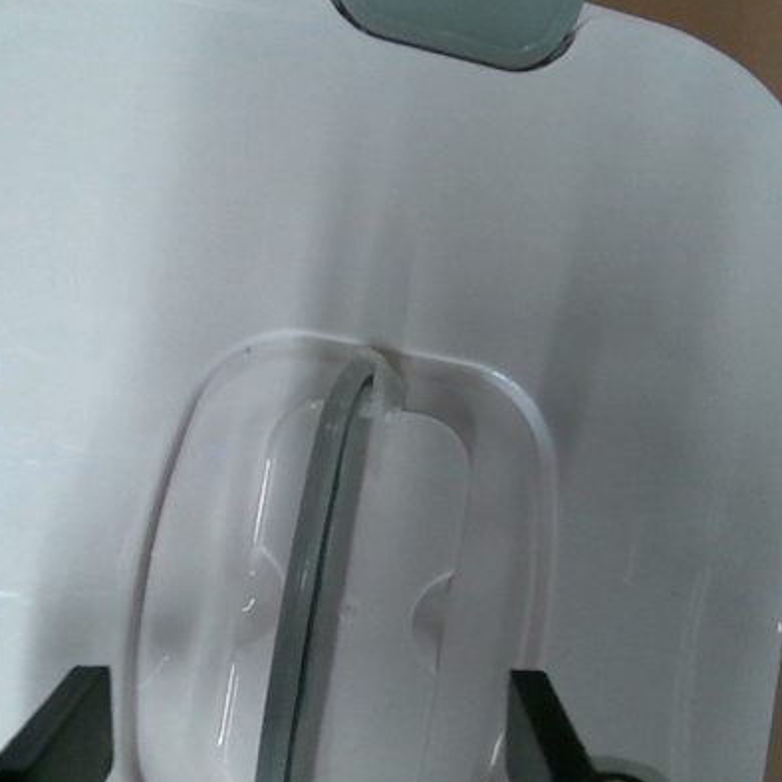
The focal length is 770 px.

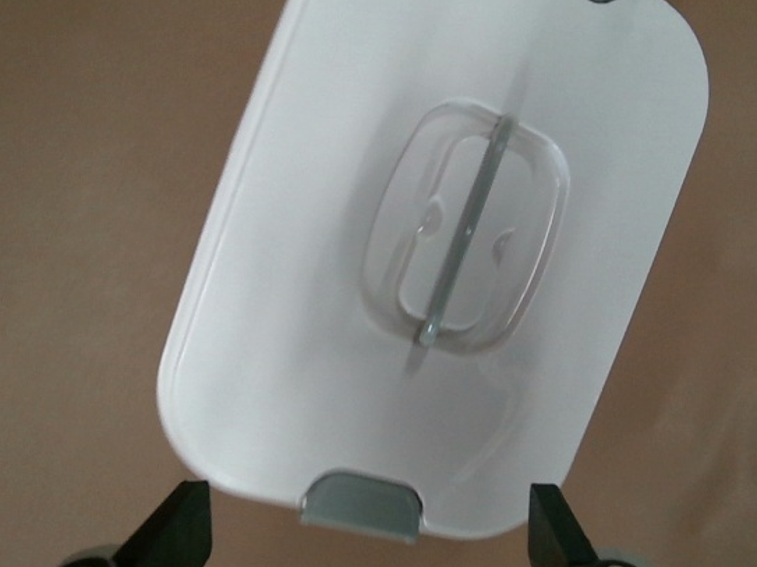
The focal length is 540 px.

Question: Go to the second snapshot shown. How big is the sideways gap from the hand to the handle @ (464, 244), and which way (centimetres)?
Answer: Best guess: 4.1 cm right.

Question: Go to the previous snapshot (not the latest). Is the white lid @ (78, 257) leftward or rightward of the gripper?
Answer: That's left.

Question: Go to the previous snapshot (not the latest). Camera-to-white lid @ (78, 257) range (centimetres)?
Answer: 17.2 cm.

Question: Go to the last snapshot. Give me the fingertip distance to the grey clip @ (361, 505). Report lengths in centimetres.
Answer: roughly 12.3 cm

